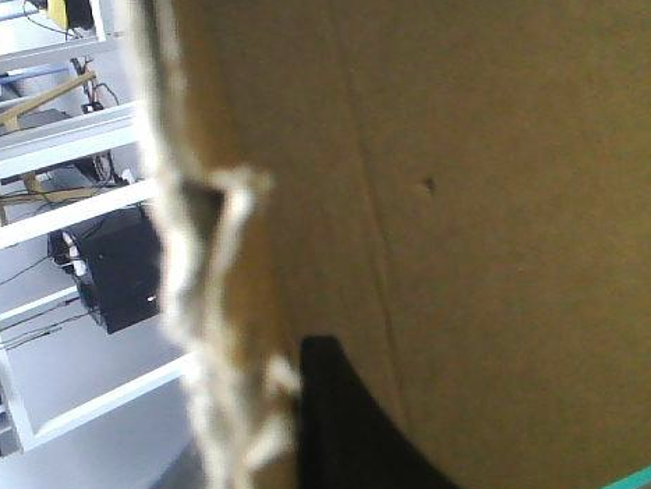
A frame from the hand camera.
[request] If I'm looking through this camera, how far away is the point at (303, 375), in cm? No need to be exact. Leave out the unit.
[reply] 10
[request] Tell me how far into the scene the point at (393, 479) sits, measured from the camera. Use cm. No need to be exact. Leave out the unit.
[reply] 8
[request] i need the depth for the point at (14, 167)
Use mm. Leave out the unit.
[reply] 1960
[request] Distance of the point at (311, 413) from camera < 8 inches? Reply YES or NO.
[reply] YES
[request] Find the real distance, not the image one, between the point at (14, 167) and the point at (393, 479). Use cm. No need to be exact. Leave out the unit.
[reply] 211
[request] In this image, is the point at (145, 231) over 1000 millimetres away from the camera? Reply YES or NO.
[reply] YES
